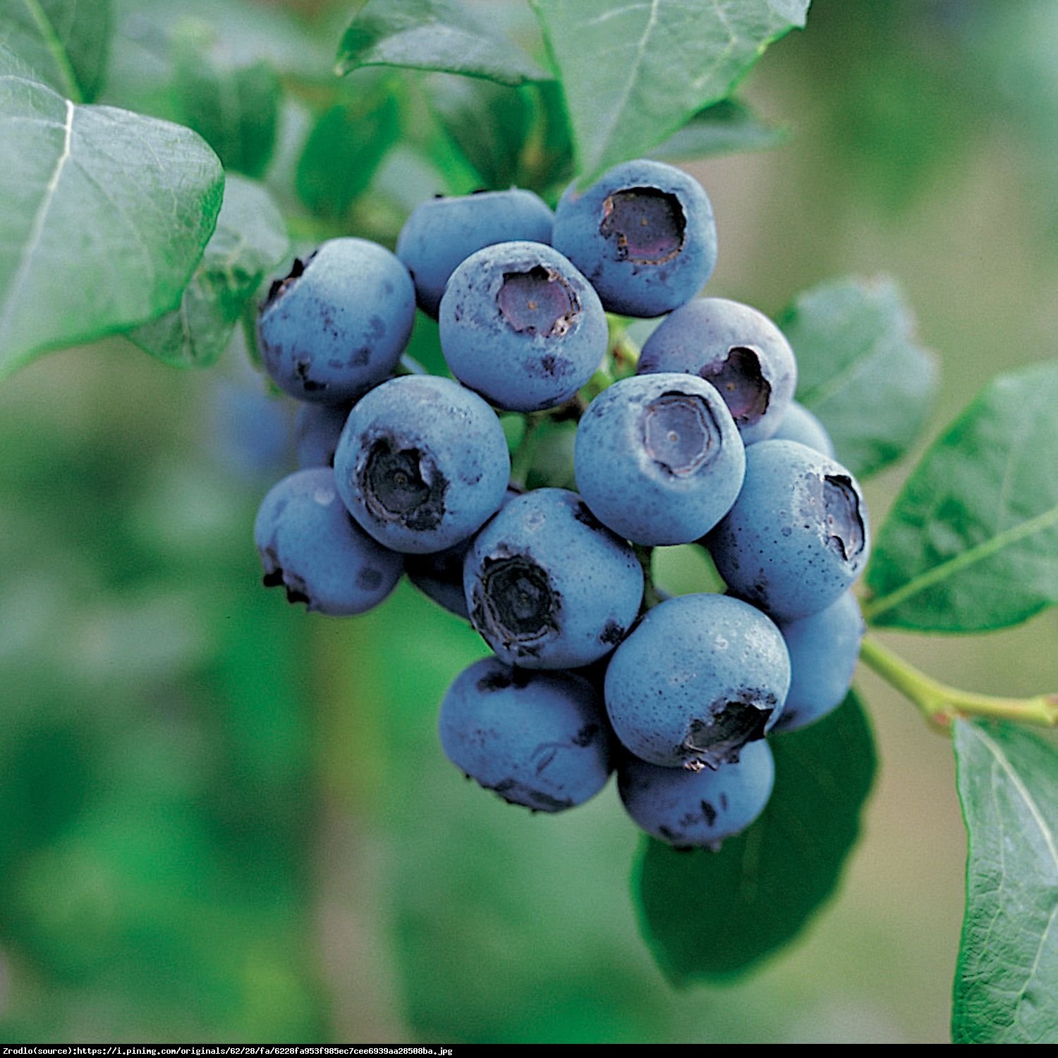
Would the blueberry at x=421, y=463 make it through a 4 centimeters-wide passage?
Yes.
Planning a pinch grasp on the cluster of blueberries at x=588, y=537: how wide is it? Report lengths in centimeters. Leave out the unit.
5.9
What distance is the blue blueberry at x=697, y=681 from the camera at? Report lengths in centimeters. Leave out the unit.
13.9
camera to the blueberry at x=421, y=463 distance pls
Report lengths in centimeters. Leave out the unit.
13.9
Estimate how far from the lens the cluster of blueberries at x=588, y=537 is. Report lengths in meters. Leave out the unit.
0.141
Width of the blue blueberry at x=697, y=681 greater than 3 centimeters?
No.
